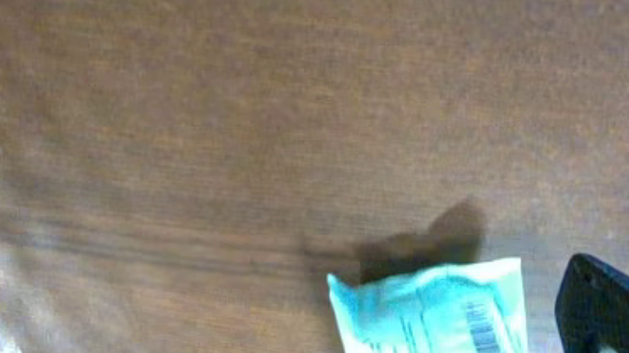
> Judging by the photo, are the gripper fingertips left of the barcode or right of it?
left
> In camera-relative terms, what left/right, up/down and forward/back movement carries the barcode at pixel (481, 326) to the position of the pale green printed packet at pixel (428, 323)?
left by 20 mm, up by 1 mm and forward by 2 mm
